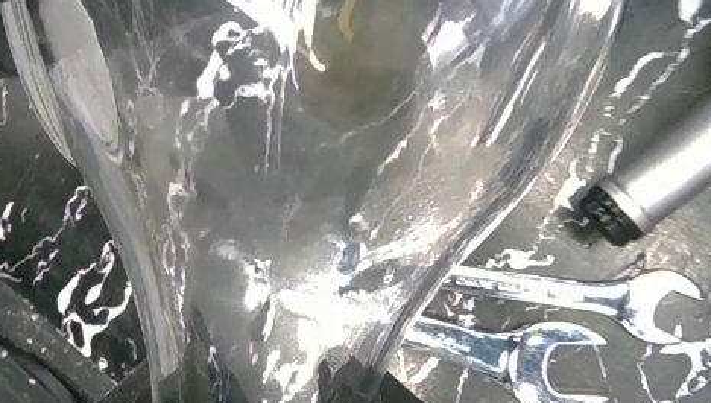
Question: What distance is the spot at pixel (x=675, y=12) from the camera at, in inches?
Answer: 12.9 in.

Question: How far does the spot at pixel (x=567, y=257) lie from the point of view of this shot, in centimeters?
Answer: 33.1 cm.

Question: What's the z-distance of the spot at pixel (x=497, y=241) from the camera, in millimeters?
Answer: 339 mm.

